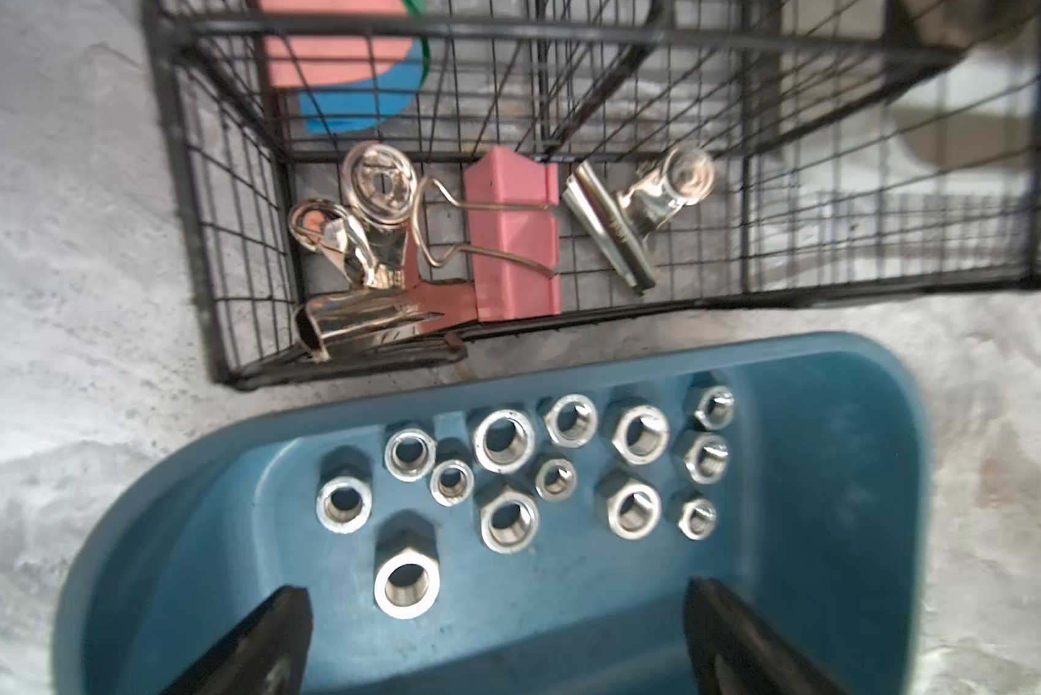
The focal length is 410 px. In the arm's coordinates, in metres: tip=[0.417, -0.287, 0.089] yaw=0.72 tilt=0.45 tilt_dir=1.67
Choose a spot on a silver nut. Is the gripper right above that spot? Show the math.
Silver nut: at (510, 516)
Going straight down, the gripper lands at: (452, 486)
Gap right in the image ~ 0.024 m
Gap up in the image ~ -0.015 m
Image right, in the arm's axes = (cos(yaw), sin(yaw)) = (cos(0.72), sin(0.72)) = (0.752, 0.659)
Image up, in the arm's axes = (-sin(yaw), cos(yaw)) = (-0.659, 0.752)
Move = gap right * image right + gap up * image up = 0.024 * (0.752, 0.659) + (-0.015) * (-0.659, 0.752) = (0.028, 0.005) m
Target = tip + move = (0.417, -0.287) + (0.028, 0.005) = (0.445, -0.282) m
Length of the move = sqrt(0.028**2 + 0.005**2) = 0.028 m
Lined up (within 0.02 m)? 0.028 >= 0.02, so no
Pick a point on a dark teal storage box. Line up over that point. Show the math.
Dark teal storage box: at (551, 634)
Going straight down, the gripper lands at: (452, 486)
Gap right in the image ~ 0.044 m
Gap up in the image ~ -0.070 m
Image right, in the arm's axes = (cos(yaw), sin(yaw)) = (cos(0.72), sin(0.72)) = (0.752, 0.659)
Image up, in the arm's axes = (-sin(yaw), cos(yaw)) = (-0.659, 0.752)
Move = gap right * image right + gap up * image up = 0.044 * (0.752, 0.659) + (-0.070) * (-0.659, 0.752) = (0.079, -0.024) m
Target = tip + move = (0.417, -0.287) + (0.079, -0.024) = (0.496, -0.311) m
Length of the move = sqrt(0.079**2 + (-0.024)**2) = 0.083 m
Lined up before moving (within 0.02 m)? 0.083 >= 0.02, so no
